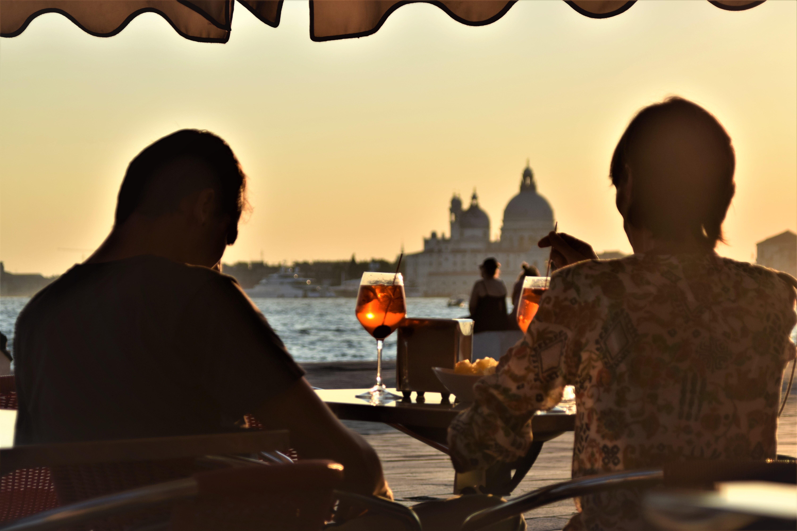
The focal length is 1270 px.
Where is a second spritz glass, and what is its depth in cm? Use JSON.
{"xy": [380, 318], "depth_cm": 218.2}
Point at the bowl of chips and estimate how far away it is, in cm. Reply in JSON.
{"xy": [464, 376], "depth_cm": 207.0}
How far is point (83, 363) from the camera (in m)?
1.73
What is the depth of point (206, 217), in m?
1.82
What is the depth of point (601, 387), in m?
1.70
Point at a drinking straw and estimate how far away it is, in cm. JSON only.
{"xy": [392, 292], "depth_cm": 218.8}
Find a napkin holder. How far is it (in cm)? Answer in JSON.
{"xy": [429, 351], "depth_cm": 221.7}
